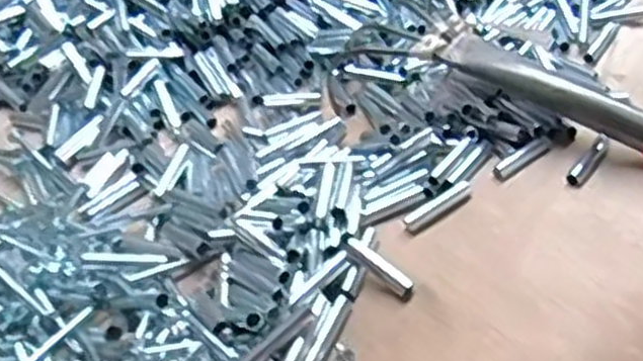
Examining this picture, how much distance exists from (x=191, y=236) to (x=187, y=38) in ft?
0.755

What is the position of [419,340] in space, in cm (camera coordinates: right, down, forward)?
(5.2, 8.3, 41.2)

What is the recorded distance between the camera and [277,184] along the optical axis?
0.519m

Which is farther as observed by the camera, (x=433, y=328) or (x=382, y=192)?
(x=382, y=192)

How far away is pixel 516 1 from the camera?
610 mm

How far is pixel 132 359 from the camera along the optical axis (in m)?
0.430

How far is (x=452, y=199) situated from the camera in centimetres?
47.4

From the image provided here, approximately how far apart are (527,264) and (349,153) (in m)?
0.147

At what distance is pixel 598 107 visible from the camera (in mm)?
459

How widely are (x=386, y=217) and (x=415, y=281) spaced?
0.174ft

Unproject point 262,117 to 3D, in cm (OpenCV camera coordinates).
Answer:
(-4.0, -4.7, 60.3)

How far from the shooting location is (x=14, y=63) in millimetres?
721

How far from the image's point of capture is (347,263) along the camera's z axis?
0.453 metres

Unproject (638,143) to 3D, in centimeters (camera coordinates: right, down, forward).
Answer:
(19.1, -2.2, 45.1)

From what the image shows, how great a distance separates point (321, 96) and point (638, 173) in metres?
0.247

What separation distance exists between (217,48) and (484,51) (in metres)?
0.245

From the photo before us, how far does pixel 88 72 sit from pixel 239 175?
196 mm

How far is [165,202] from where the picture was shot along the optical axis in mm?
536

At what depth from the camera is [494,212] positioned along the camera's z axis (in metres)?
0.461
